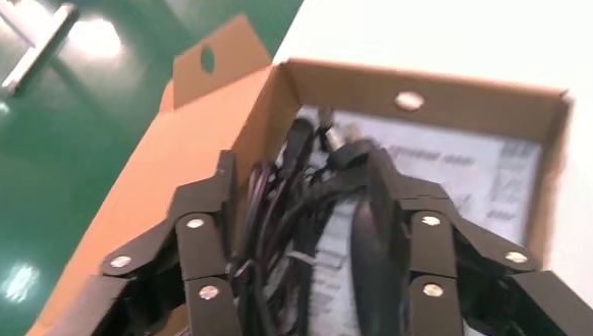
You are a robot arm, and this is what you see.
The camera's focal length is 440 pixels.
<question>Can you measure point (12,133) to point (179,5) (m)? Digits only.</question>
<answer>0.804</answer>
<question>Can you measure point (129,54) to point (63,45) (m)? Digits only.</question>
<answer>0.345</answer>
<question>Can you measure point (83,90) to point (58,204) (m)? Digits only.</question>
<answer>0.476</answer>
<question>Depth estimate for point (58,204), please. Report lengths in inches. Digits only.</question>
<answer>53.8</answer>
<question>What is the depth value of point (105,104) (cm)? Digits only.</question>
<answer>155.5</answer>
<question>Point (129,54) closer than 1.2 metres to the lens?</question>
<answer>nope</answer>
